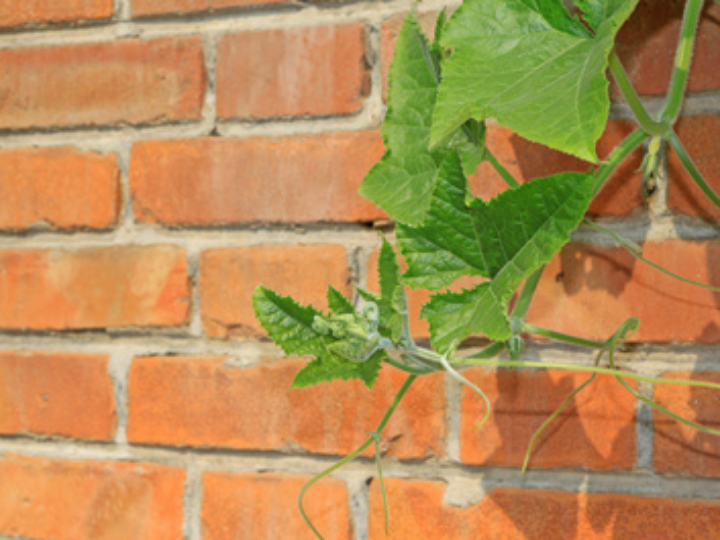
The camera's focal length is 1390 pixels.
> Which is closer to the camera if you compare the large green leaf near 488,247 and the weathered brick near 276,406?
large green leaf
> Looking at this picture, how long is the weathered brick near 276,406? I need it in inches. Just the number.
9.7
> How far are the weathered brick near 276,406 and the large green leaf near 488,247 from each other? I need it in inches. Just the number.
13.0
